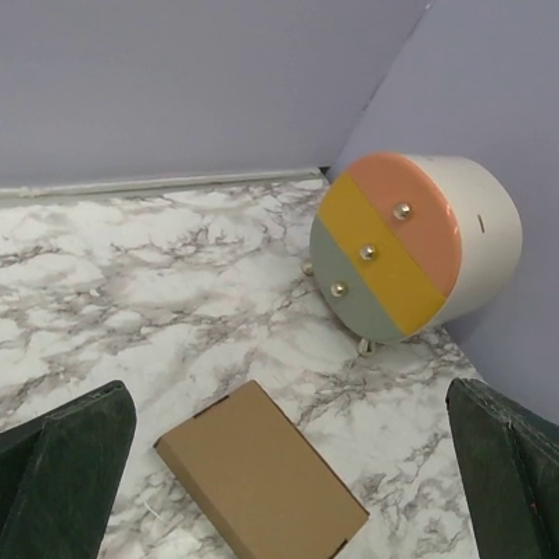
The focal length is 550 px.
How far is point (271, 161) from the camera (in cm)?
93.8
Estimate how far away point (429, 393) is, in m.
0.804
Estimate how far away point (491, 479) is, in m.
0.117
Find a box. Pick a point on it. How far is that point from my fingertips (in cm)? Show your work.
Where the fingertips would meet: at (290, 391), depth: about 14.9 cm
Box: at (264, 486), depth: about 55.0 cm
Ahead = object depth - fingertip depth = 55.0 - 14.9 = 40.1 cm
Right of the fingertips: about -4.6 cm
Down from the fingertips: about 14.6 cm
Distance = sqrt(ahead^2 + right^2 + down^2) = sqrt(40.1^2 + (-4.6)^2 + 14.6^2) = 42.9 cm
